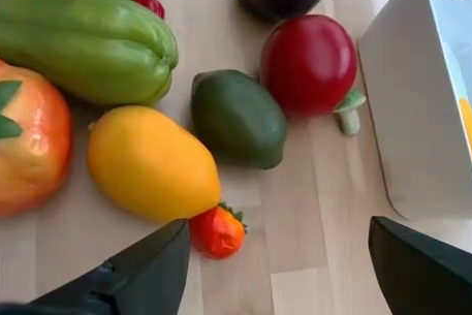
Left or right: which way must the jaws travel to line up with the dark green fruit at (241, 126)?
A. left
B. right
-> A. left
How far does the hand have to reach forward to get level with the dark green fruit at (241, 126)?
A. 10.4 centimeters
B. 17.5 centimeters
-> A. 10.4 centimeters
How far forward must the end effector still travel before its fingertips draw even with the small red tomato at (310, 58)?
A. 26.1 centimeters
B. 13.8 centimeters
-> B. 13.8 centimeters
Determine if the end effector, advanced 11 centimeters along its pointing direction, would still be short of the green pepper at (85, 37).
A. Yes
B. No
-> B. No
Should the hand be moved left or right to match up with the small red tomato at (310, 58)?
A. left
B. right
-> B. right
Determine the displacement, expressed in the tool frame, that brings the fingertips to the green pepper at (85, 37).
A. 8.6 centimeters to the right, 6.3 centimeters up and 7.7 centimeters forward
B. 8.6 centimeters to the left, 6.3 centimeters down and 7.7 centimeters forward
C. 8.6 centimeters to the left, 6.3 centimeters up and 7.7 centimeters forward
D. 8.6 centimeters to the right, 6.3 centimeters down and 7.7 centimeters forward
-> C. 8.6 centimeters to the left, 6.3 centimeters up and 7.7 centimeters forward
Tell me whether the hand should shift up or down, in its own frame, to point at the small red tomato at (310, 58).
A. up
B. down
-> A. up
